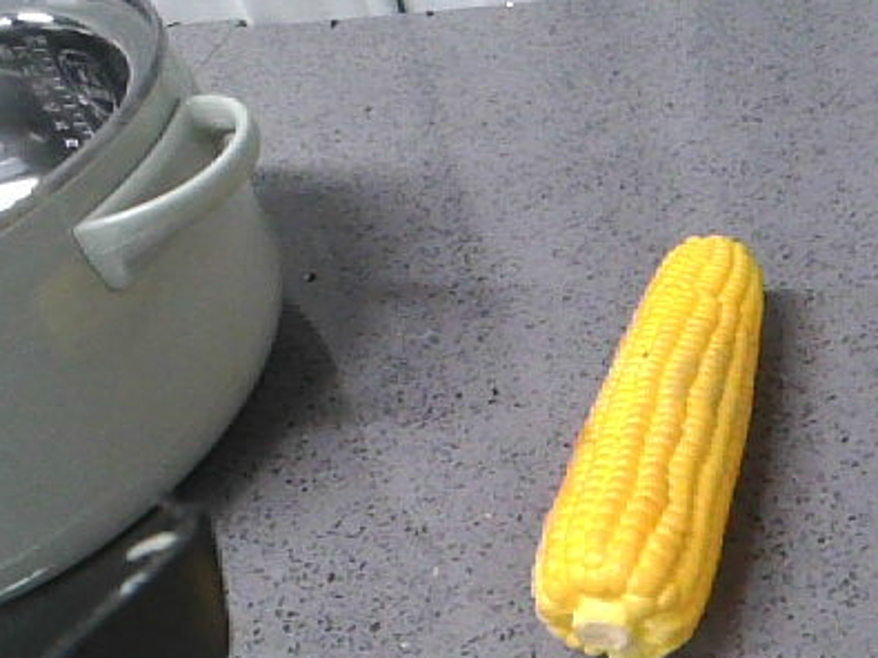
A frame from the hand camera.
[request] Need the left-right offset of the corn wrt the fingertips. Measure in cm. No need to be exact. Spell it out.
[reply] right: three centimetres
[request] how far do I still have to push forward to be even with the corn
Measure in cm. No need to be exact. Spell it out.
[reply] eighteen centimetres
